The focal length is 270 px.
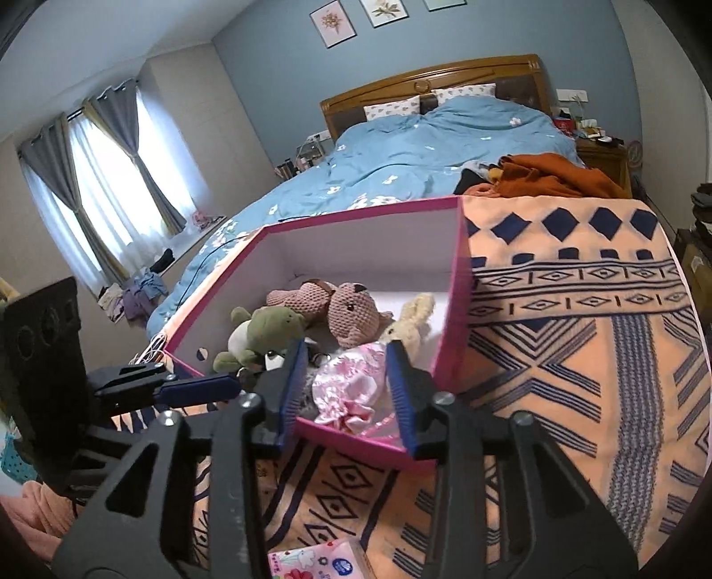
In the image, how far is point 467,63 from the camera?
4.175ft

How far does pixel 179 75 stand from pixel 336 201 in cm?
238.5

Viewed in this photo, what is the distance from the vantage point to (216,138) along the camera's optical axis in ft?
7.245

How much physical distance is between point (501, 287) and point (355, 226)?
19.0 cm

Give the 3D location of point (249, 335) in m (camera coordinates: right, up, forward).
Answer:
(-0.103, -0.061, 0.282)

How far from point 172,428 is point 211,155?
9.062 feet

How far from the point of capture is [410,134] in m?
1.243

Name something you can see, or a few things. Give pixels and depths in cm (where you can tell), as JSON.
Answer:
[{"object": "pink satin pouch", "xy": [351, 385]}, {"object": "blue duvet", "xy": [445, 147], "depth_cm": 111.4}, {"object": "patterned orange blanket", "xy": [578, 334]}]

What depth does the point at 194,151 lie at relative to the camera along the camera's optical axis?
2.055 meters

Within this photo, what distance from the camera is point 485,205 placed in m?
0.404

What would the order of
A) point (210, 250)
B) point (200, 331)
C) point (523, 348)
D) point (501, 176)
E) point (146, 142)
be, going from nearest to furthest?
point (523, 348) → point (200, 331) → point (501, 176) → point (210, 250) → point (146, 142)

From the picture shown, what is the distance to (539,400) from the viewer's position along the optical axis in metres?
0.170

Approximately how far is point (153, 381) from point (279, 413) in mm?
132

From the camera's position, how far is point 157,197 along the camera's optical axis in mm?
2021

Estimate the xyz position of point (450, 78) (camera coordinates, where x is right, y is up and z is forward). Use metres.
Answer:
(0.717, 1.363, 1.388)

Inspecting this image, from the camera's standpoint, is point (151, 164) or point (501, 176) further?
point (151, 164)

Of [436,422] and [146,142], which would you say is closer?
[436,422]

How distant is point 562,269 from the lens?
0.248m
